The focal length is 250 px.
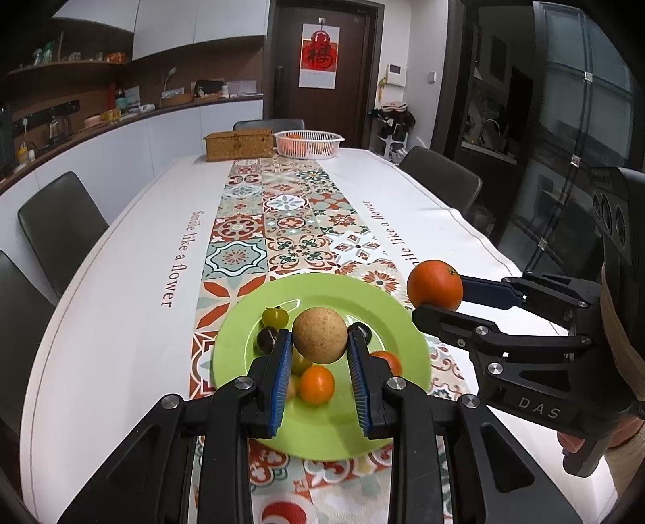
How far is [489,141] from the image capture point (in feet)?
6.785

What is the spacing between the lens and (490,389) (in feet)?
0.250

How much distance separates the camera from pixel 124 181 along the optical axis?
3.510 ft

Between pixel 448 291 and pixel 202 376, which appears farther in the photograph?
pixel 202 376

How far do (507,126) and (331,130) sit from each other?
2.194 metres

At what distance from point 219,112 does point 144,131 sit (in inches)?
22.85

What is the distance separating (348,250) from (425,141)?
1819mm

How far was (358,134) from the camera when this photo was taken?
2109 millimetres

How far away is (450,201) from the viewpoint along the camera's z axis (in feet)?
2.017

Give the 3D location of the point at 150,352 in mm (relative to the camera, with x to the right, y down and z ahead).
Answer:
(-196, 91, 229)

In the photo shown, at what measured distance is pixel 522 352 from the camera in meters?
0.079

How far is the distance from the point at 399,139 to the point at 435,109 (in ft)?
1.483

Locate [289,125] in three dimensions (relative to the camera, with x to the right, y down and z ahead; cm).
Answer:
(-14.9, -71.9, 104.7)

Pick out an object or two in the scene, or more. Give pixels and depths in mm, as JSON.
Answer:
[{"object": "white basket", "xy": [308, 143], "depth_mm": 788}, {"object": "woven box", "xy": [239, 144], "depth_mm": 779}, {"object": "long white table", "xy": [121, 282], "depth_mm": 306}, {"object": "patterned runner", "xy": [282, 218], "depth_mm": 472}, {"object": "green plate", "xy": [335, 427], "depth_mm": 183}, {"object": "round tan fruit", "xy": [319, 335], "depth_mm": 109}]

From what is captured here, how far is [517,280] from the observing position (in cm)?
13.1

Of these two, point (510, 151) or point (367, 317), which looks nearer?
point (367, 317)

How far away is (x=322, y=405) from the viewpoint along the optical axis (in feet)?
0.673

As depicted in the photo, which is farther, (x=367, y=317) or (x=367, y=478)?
(x=367, y=317)
